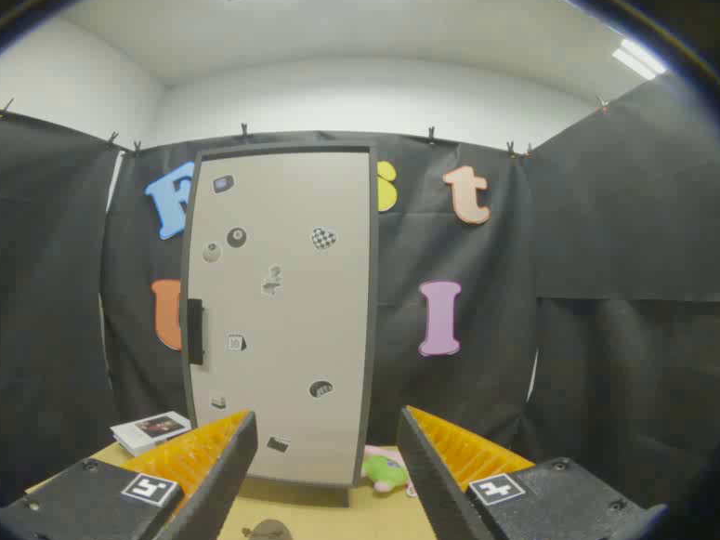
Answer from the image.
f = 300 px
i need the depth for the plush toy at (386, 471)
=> Around 24.6 in.
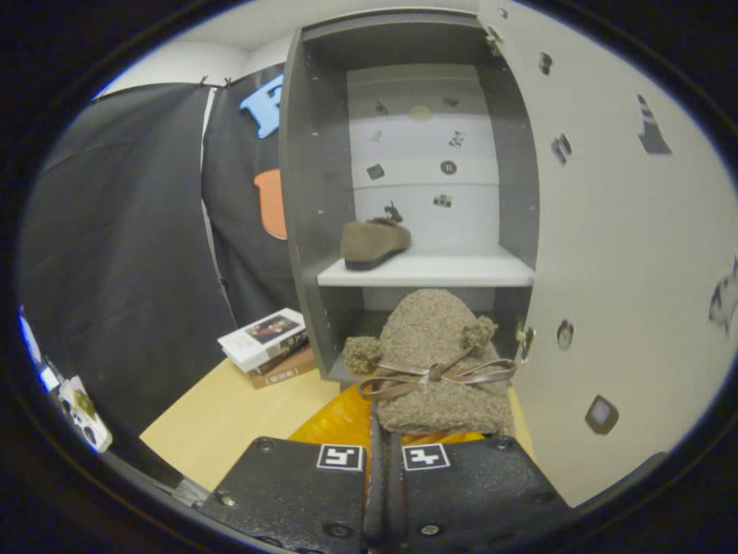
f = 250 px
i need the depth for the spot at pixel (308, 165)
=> Around 14.4 in.
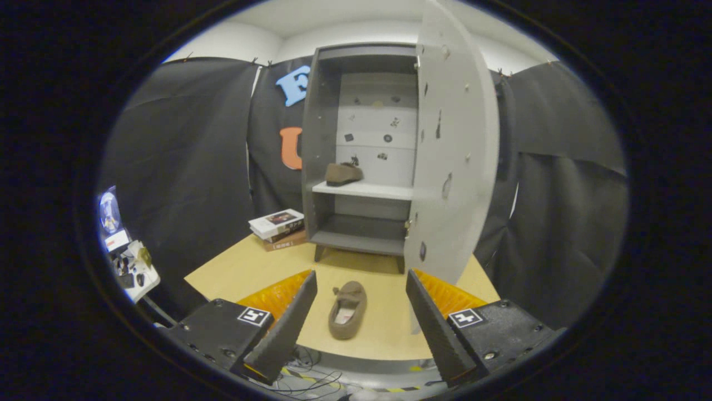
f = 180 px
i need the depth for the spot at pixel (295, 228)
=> Around 31.6 in.
